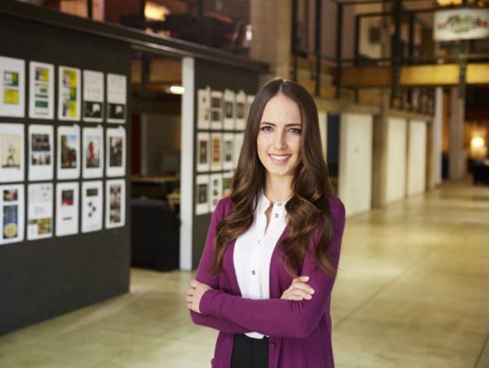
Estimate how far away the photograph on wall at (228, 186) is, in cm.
971.9
